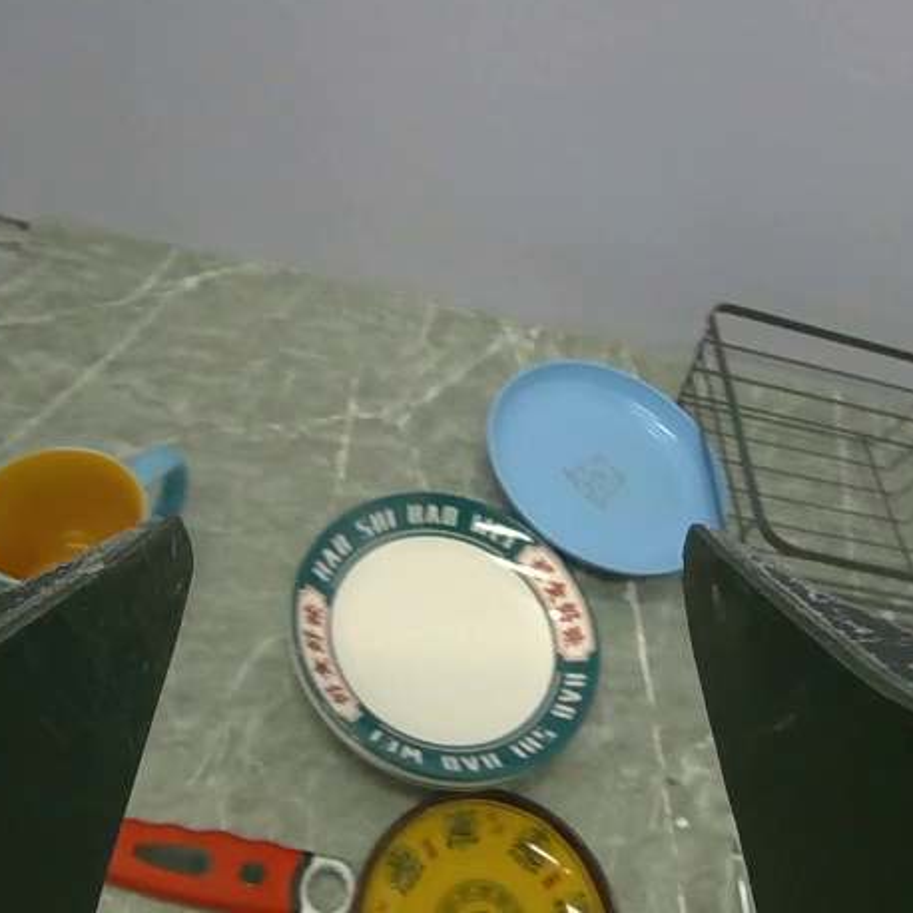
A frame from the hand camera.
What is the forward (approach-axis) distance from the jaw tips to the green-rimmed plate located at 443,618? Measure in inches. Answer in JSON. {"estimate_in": 7.2}
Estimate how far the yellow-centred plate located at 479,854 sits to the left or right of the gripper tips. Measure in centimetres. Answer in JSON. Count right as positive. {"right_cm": 1.2}
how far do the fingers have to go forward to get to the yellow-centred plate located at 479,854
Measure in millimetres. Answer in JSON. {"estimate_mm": 43}
